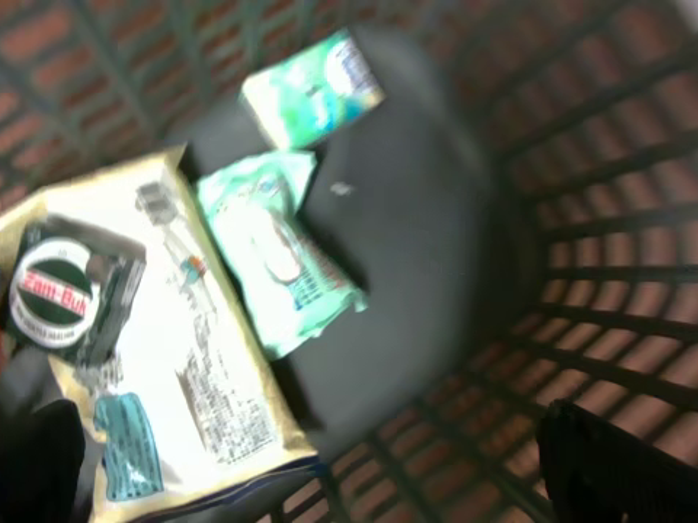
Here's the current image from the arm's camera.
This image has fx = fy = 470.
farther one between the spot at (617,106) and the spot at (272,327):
the spot at (272,327)
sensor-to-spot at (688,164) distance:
22.9 centimetres
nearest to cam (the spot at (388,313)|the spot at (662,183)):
the spot at (662,183)
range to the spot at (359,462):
28.1 centimetres
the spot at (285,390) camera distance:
30.6 centimetres
